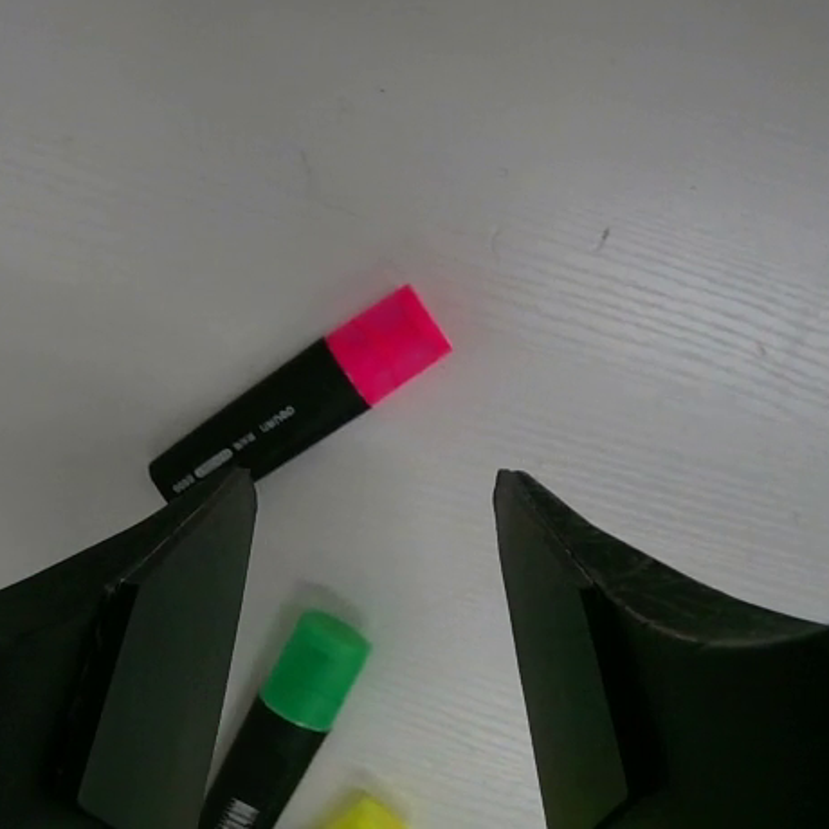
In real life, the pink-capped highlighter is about 10 cm long.
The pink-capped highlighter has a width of 3 cm.
